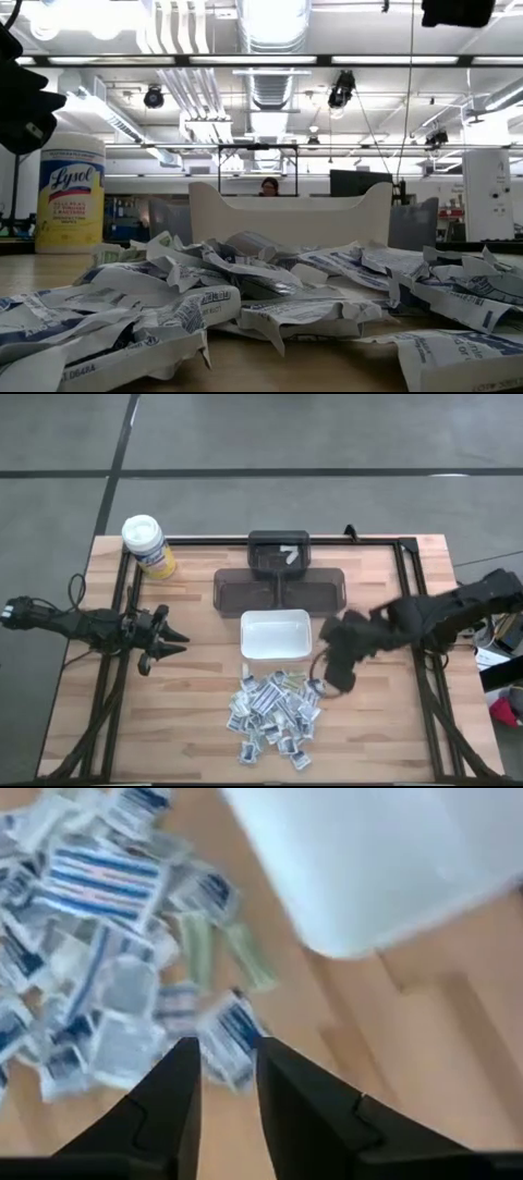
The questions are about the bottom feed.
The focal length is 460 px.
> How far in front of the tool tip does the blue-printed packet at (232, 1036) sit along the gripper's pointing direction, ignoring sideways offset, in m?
0.198m or so.
